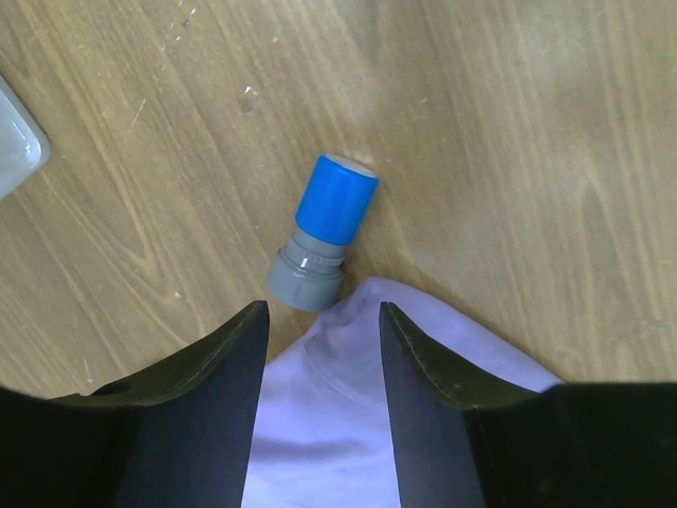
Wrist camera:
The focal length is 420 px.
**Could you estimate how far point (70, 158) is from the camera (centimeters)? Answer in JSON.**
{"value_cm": 20.1}

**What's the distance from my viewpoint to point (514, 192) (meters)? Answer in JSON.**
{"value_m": 0.181}

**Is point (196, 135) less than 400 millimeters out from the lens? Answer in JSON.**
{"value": true}

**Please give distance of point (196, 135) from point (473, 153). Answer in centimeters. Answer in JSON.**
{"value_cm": 12.4}

